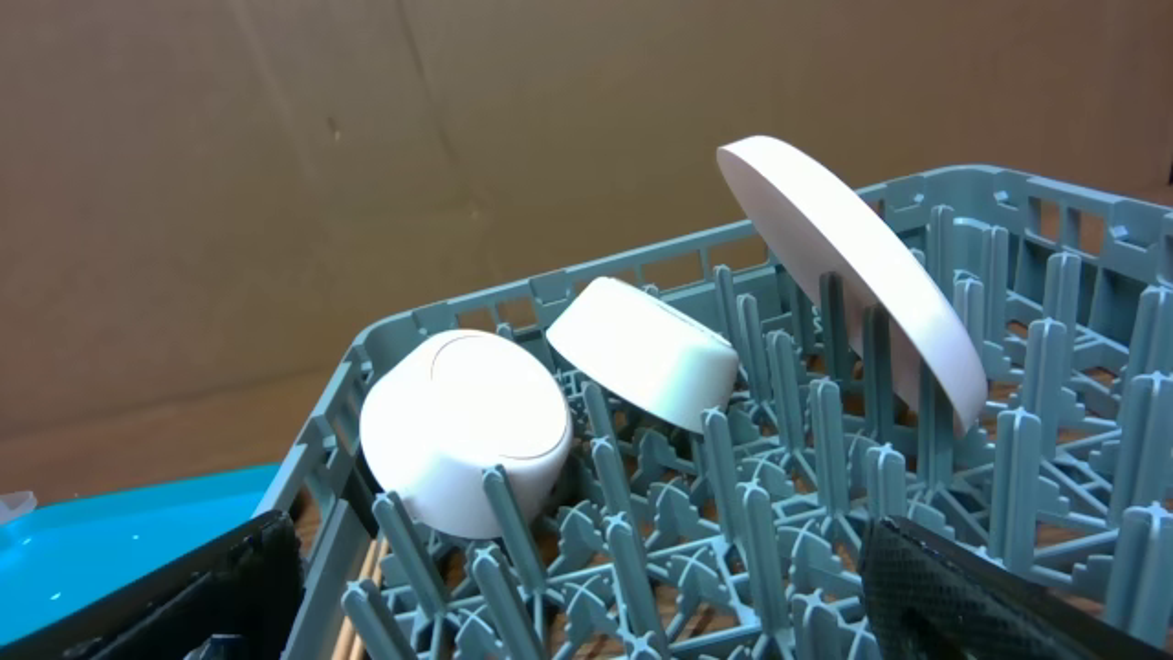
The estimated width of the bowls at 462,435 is 4 in.
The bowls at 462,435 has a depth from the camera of 11 in.
